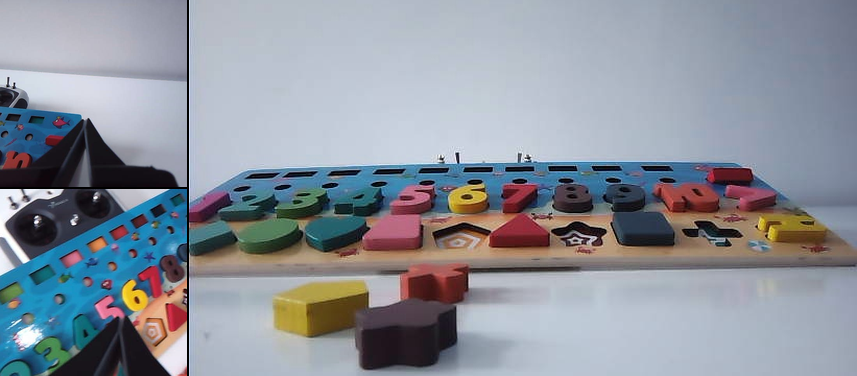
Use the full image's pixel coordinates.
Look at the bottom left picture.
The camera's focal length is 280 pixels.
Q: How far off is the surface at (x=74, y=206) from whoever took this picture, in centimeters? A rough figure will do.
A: 36 centimeters
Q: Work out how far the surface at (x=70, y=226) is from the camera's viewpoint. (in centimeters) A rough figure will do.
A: 34 centimeters
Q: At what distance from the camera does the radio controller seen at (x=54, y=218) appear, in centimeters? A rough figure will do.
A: 34 centimeters
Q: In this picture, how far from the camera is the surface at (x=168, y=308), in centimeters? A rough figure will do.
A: 33 centimeters
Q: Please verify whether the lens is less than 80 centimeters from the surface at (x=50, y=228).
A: Yes
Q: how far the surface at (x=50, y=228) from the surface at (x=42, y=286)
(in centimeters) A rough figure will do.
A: 8 centimeters
